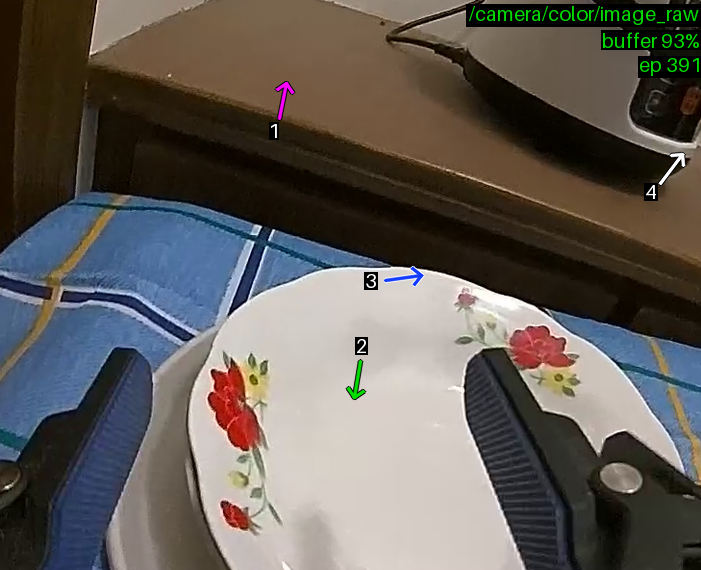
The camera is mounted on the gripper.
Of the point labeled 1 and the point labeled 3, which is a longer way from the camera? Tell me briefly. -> The point labeled 1, by depth.
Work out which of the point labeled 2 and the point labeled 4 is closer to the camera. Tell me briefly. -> Should be the point labeled 2.
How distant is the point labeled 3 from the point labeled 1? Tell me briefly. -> Looks like 18.5 cm.
